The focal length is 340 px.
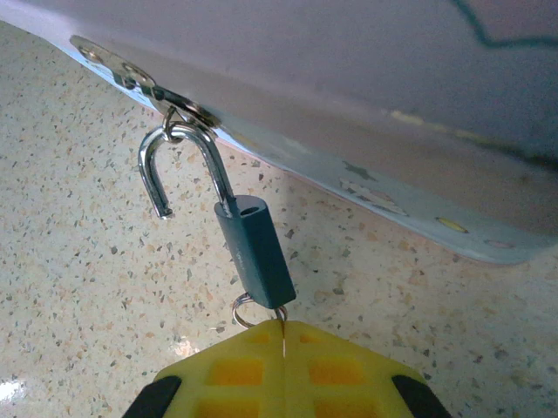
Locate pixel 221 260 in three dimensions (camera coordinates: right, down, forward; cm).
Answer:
(-2.1, 1.7, 12.1)

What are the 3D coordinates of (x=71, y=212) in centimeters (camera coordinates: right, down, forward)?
(-10.0, 0.0, 16.2)

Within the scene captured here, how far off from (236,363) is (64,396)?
0.360 feet

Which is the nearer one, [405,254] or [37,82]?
[405,254]

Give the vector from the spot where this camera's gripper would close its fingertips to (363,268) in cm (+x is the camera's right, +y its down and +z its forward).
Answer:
(2.3, -1.8, 0.8)

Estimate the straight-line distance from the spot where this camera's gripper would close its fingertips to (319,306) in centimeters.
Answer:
1.6

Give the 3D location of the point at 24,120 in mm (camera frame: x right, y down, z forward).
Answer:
(-152, -55, 201)

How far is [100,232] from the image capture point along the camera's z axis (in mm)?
150

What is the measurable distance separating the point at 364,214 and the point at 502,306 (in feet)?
0.139

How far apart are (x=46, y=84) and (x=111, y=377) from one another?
6.80 inches

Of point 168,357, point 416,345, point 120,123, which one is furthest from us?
point 120,123

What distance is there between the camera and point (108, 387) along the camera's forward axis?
0.128 meters

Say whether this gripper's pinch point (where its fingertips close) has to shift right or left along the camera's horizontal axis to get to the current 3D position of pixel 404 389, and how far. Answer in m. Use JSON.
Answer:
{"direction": "right", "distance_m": 0.020}

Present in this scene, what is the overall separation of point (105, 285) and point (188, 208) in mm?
50

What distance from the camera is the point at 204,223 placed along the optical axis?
128mm

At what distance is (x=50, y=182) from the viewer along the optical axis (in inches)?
6.89

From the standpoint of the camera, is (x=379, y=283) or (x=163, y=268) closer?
(x=379, y=283)

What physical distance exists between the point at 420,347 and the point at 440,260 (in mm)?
24

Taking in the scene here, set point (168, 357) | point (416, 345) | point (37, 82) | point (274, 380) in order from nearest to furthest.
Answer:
point (274, 380) → point (416, 345) → point (168, 357) → point (37, 82)

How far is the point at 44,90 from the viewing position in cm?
19.9

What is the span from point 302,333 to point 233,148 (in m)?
0.076

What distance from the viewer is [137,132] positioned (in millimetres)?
156

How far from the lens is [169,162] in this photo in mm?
143

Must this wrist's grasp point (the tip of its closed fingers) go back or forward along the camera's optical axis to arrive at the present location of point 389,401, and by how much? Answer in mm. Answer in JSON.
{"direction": "back", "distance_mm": 37}

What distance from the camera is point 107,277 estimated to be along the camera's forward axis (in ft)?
0.466

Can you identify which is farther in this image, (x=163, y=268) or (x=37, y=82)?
(x=37, y=82)

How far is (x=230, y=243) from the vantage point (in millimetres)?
85
